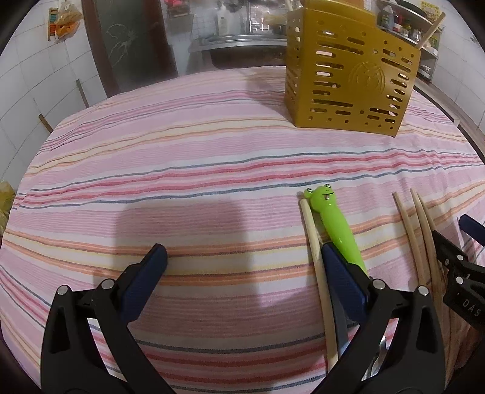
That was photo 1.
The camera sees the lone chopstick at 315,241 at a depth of 11.0 cm.
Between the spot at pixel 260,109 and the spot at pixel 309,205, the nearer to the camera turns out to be the spot at pixel 309,205.
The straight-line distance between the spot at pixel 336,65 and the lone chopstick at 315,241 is 15.9 cm.
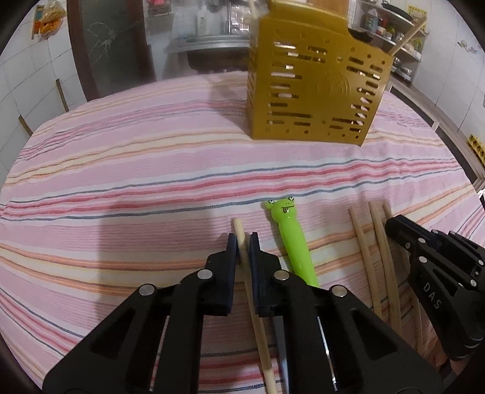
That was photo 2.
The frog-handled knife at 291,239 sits 12.0 cm from the camera.
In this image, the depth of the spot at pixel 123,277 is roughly 10.4 cm.
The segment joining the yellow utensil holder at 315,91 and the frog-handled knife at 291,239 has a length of 14.0 cm.
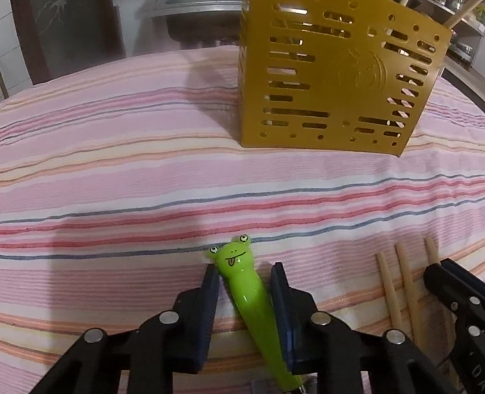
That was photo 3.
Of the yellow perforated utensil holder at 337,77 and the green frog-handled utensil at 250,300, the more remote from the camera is the yellow perforated utensil holder.
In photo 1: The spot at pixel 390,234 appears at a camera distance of 10.6 cm.
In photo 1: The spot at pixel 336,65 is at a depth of 13.0 cm.
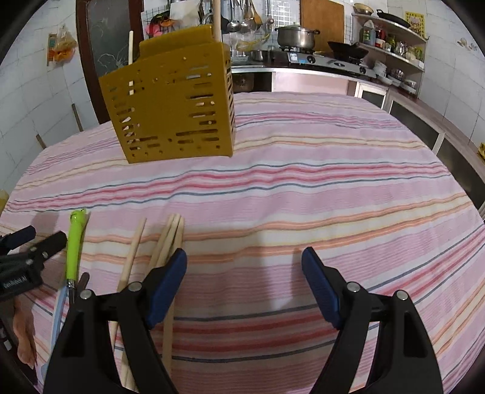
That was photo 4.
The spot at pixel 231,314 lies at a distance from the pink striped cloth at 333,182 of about 15.1 cm.
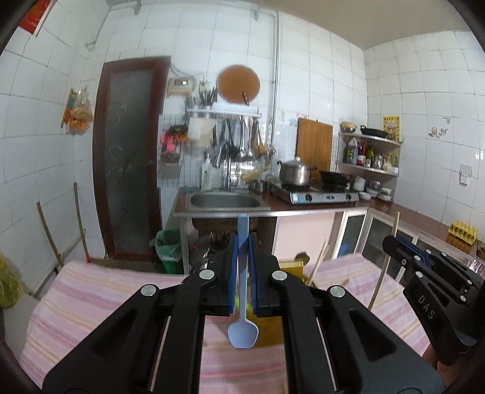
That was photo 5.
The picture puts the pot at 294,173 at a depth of 128.9 cm.
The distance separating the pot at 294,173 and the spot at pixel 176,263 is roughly 107.4 cm.
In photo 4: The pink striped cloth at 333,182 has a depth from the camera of 17.2 cm.
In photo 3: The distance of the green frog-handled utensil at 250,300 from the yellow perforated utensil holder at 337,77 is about 14.5 cm.
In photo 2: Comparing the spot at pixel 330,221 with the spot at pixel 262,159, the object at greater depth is the spot at pixel 262,159.
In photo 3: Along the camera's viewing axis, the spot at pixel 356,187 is 16.6 cm out.
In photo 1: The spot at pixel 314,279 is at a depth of 9.8 cm.
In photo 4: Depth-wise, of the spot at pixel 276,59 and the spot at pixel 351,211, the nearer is the spot at pixel 351,211.
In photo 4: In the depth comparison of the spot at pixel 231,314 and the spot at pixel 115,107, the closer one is the spot at pixel 231,314.
